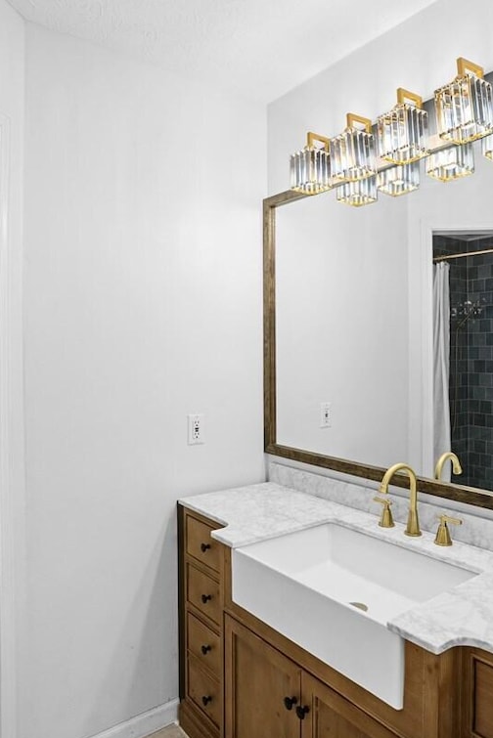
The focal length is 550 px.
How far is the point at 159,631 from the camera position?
2.18 metres

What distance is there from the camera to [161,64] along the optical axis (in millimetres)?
2138

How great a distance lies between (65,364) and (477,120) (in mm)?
1521

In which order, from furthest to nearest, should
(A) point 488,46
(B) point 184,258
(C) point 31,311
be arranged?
(B) point 184,258 > (C) point 31,311 > (A) point 488,46

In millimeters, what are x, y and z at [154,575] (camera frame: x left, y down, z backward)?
(363, 816, -2169)

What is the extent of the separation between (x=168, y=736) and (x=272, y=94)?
265cm

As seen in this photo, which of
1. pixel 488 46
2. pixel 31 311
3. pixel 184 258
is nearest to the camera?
pixel 488 46

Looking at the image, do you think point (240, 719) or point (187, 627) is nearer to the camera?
point (240, 719)

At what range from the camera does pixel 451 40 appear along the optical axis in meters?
1.67

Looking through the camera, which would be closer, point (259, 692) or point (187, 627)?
point (259, 692)

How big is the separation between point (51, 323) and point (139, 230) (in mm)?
498

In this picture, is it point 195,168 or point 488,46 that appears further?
point 195,168

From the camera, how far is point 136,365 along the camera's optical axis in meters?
2.12

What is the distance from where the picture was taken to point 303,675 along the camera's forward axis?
1.42m

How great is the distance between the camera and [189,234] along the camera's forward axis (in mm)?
2251

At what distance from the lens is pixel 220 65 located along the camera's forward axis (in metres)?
2.14

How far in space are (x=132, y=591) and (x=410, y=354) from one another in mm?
1375

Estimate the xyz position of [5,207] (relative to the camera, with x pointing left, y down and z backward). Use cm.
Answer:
(76, -51, -177)

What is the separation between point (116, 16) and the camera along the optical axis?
6.04 ft

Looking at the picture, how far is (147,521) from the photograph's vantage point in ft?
7.04

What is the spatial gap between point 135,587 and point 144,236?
1360 millimetres

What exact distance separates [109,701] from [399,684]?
1.36 metres

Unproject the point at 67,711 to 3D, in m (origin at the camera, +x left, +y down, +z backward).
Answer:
(0.63, 1.22, -1.96)
